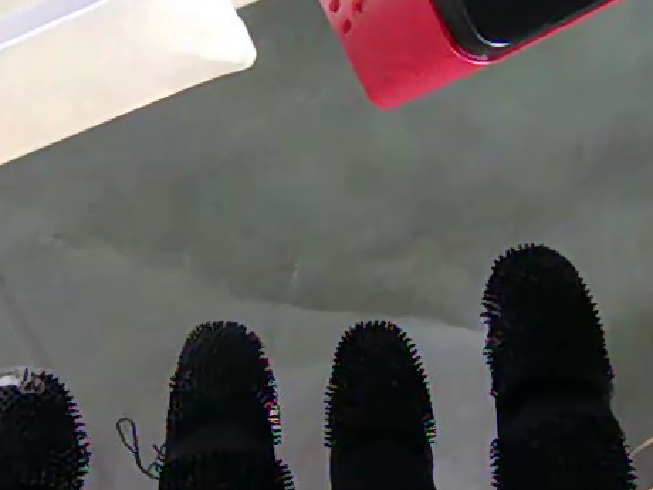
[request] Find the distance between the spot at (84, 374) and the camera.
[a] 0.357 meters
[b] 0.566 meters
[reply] b
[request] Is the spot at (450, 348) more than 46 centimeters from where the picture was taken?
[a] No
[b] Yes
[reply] b
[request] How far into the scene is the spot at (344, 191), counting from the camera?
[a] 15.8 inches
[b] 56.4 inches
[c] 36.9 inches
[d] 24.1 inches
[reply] d
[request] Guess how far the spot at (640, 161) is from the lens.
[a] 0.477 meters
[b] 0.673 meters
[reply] b
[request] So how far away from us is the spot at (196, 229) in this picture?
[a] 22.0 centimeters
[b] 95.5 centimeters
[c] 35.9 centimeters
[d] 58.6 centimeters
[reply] d
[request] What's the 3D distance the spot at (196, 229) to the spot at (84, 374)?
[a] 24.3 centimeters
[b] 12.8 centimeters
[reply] b
